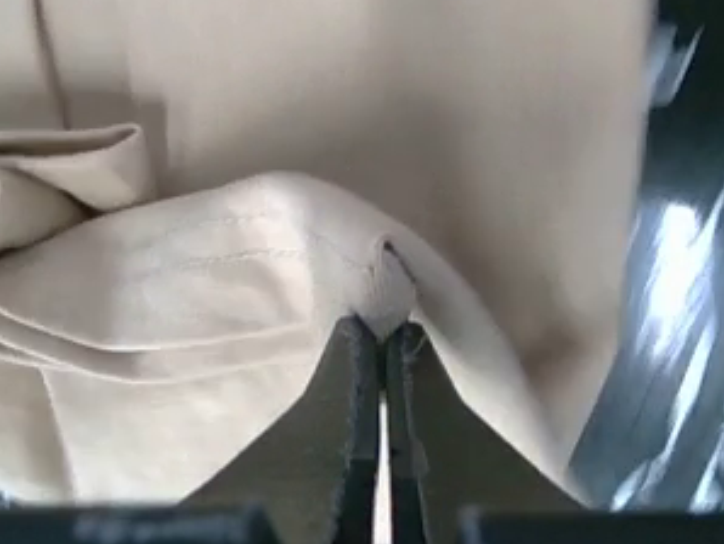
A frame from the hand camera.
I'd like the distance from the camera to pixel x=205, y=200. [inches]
Estimated at 7.4 inches.
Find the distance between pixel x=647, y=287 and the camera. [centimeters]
It's about 18.8 centimeters away.
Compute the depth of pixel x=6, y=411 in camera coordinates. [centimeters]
That's 22.7 centimeters.
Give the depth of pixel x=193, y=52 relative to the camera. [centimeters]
Pixel x=193, y=52 sits about 19.0 centimeters away.
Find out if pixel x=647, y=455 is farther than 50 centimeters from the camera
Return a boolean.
false
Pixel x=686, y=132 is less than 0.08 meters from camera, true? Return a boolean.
false
